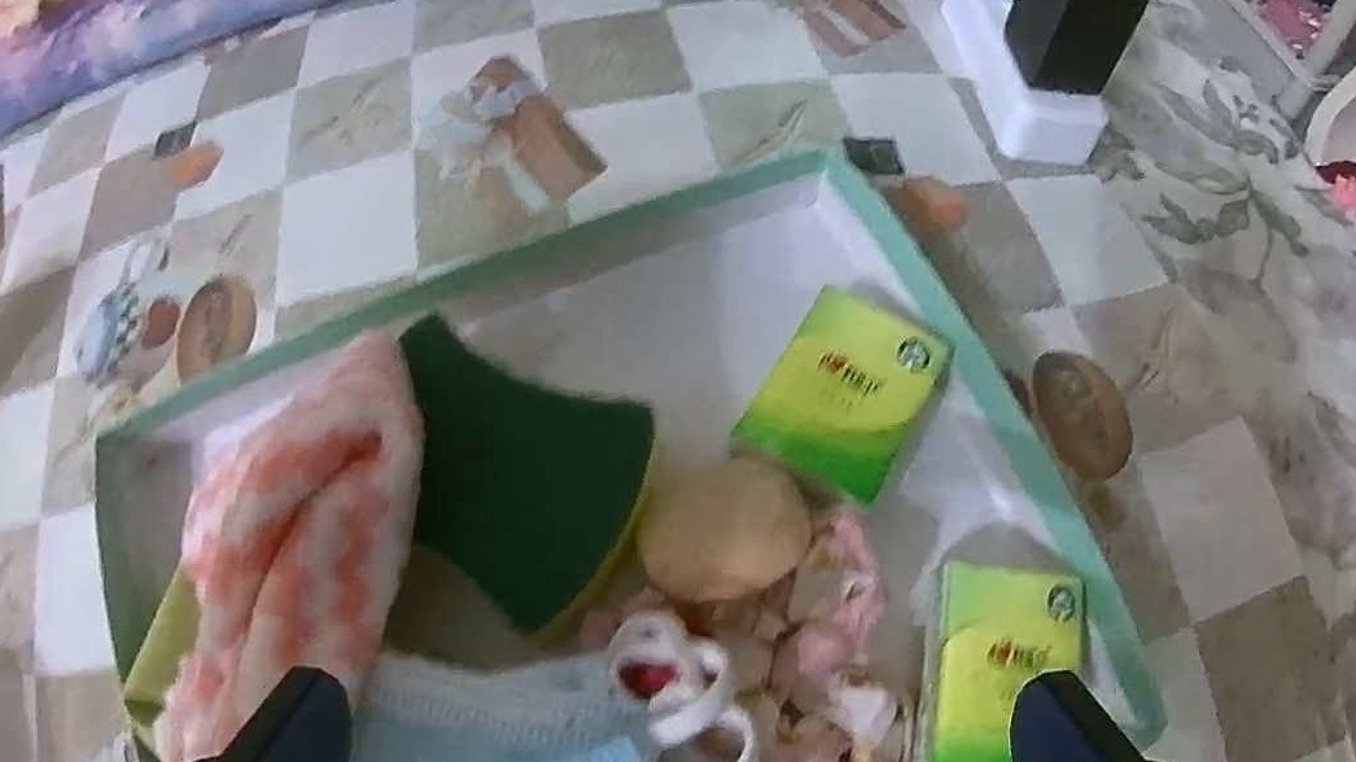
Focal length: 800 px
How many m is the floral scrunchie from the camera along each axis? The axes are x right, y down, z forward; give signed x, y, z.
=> 0.042, 0.065, 0.203
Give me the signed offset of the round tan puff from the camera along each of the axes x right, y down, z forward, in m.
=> 0.014, 0.023, 0.212
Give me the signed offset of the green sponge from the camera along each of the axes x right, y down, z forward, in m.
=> -0.040, 0.010, 0.221
